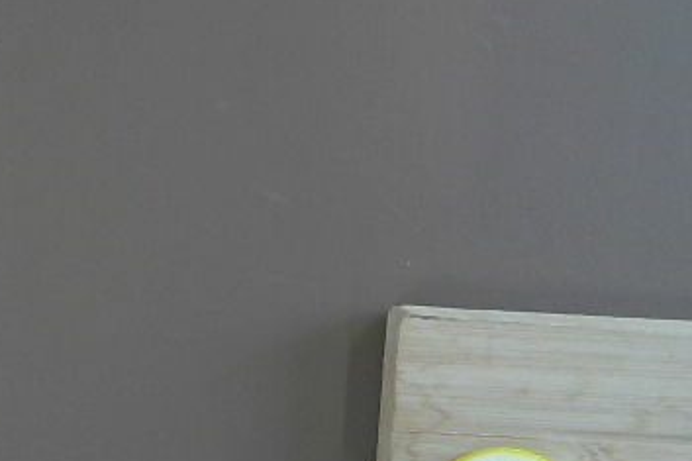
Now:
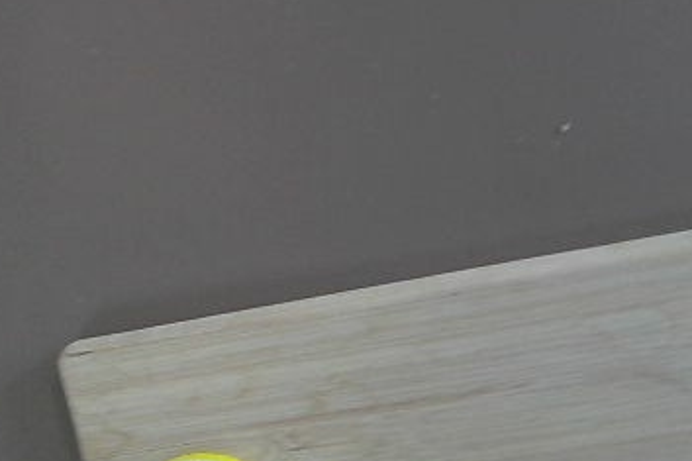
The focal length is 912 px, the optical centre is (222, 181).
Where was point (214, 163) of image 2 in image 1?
[581, 161]
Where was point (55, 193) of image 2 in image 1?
[416, 145]
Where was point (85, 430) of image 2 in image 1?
[403, 398]
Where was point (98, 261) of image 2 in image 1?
[438, 227]
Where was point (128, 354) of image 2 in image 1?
[472, 328]
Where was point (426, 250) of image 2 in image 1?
out of view
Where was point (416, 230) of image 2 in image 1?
out of view
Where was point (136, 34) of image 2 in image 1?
[544, 12]
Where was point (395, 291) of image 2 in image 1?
out of view
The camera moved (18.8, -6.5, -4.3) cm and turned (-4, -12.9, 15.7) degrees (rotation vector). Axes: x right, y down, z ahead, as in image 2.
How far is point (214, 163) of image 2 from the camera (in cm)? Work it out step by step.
Match in image 1: (581, 161)
Lens distortion: small
With the camera's turn undone = (581, 161) rotated by (4, 12.9, -15.7) degrees = (816, -49)
Shift in x = 816 - 214 = 602 px
Pixels from centre = 816 - 222 = 594 px
Depth = (focal length · move right - pixels from centre · move ahead) / shift = (912 · 18.8 - 594 · (-4.3)) / 602 = (17145.6 - (-2554.2)) / 602 = 19699.8 / 602 = 32.7 cm
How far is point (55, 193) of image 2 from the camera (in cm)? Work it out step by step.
Match in image 1: (416, 145)
Lens distortion: small
With the camera's turn undone = (416, 145) rotated by (4, 12.9, -15.7) degrees = (617, -9)
Shift in x = 617 - 55 = 562 px
Pixels from centre = 617 - 222 = 395 px
Depth = (focal length · move right - pixels from centre · move ahead) / shift = (912 · 18.8 - 395 · (-4.3)) / 562 = (17145.6 - (-1698.5)) / 562 = 18844.1 / 562 = 33.5 cm
